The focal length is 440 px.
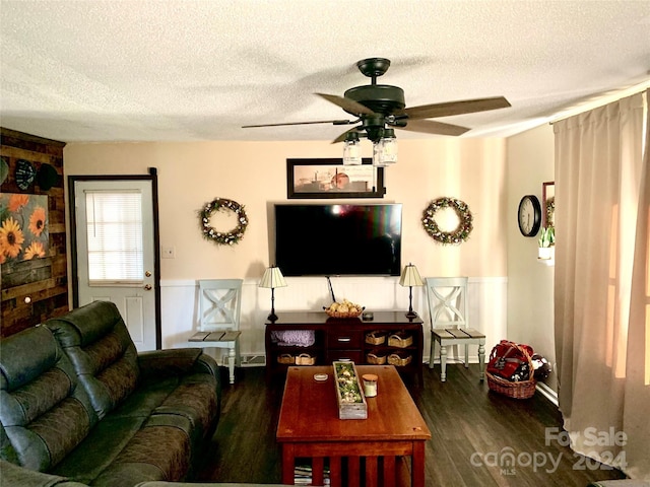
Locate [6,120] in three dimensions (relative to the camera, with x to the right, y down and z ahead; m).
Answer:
(-2.64, -1.02, 3.65)

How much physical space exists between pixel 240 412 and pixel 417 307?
2.23 m

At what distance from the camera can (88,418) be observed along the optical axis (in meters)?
2.48

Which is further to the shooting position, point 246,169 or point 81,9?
point 246,169

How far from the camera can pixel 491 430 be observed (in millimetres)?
3367

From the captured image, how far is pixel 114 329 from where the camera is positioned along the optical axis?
3.17 m

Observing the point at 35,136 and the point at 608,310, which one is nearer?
the point at 608,310

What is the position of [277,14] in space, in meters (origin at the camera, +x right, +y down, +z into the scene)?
(-0.19, -0.92, 1.78)

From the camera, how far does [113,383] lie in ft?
9.21

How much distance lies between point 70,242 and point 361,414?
12.8 ft

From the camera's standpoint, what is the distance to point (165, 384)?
3.14 m

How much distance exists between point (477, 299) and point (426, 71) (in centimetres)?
312

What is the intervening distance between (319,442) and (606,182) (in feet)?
8.28

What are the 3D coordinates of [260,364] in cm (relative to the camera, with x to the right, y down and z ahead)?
(-71, 134, 486)

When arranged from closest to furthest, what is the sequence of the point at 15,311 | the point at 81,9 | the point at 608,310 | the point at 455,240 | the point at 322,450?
the point at 81,9 < the point at 322,450 < the point at 608,310 < the point at 15,311 < the point at 455,240

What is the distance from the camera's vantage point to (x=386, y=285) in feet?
16.0

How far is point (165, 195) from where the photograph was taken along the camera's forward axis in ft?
15.8

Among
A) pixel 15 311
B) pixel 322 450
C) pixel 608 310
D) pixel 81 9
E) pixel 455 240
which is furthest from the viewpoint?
pixel 455 240

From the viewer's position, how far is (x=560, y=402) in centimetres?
354

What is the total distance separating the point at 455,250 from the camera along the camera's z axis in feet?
16.0

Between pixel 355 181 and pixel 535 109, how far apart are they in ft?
6.31

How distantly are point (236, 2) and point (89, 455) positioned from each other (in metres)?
2.23

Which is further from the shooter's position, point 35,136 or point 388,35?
point 35,136
